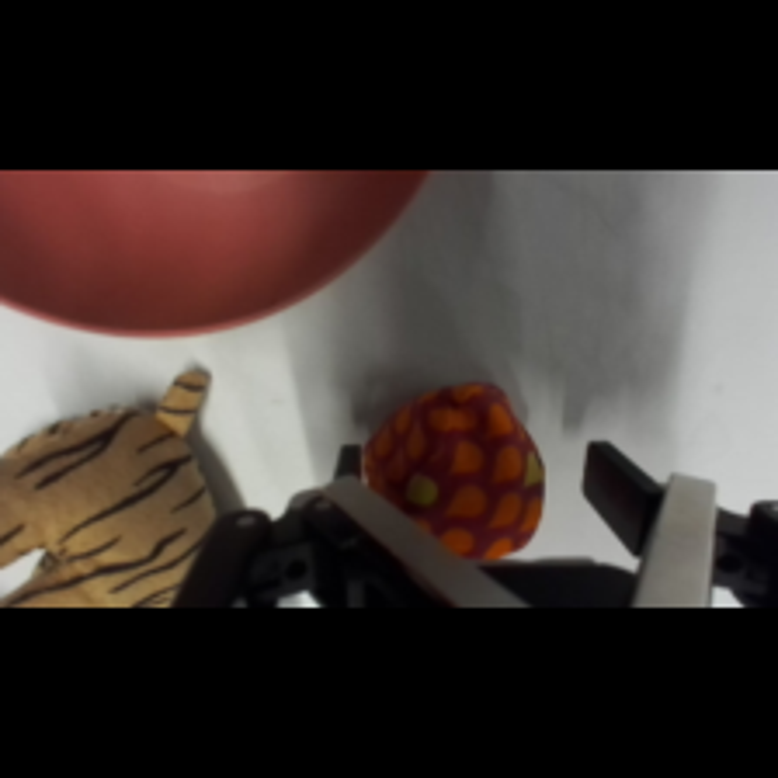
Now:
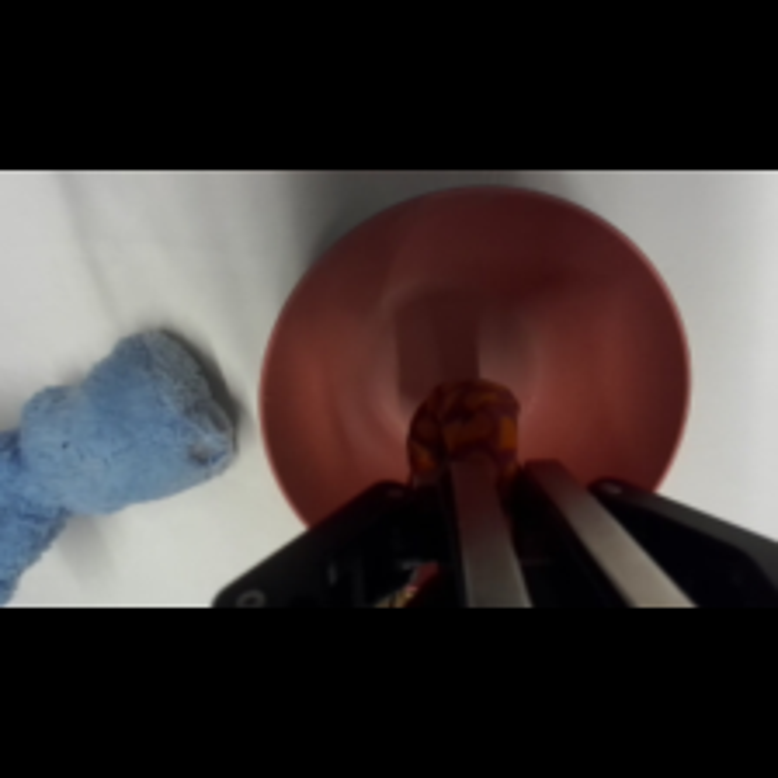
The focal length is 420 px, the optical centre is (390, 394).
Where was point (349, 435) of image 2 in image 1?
out of view
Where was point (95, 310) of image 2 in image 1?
out of view
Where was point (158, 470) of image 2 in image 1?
out of view
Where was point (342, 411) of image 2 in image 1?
out of view
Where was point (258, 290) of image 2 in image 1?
out of view
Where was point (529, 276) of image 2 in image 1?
out of view
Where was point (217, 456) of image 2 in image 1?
out of view
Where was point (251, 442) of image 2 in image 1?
out of view
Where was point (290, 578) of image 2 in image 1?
on the gripper
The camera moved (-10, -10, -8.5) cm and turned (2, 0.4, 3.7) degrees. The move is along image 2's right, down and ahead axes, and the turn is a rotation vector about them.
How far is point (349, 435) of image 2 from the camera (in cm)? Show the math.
In image 1: out of view, so can't triangulate
Depth by eye ~ 21.6 cm
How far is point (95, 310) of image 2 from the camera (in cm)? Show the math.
In image 1: out of view, so can't triangulate
Depth by eye ~ 21.7 cm
